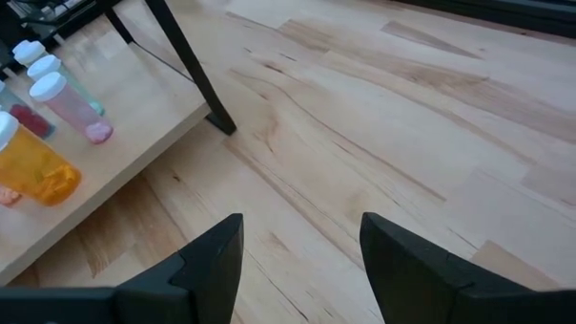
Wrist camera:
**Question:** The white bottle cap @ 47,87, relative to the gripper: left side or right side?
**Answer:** left

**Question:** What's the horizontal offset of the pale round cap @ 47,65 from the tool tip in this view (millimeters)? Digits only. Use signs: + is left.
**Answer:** +199

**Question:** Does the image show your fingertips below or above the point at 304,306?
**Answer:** above

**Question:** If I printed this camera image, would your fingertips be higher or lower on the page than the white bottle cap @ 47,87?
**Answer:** lower

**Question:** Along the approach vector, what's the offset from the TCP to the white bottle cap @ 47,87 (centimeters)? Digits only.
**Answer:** 14.7

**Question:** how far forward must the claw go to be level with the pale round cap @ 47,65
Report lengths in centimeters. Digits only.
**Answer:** 17.7

